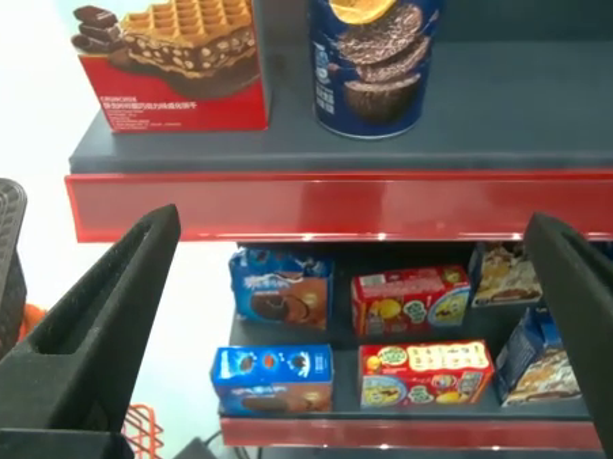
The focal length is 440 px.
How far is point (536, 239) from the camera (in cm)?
12.2
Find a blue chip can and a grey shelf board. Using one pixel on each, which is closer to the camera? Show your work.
Blue chip can: pixel (373, 34), depth: about 21.6 cm
Grey shelf board: pixel (541, 103), depth: about 27.4 cm
Comparison: 21.6 < 27.4
Closer to the camera: blue chip can
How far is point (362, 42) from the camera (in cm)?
22.0
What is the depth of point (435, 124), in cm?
26.5
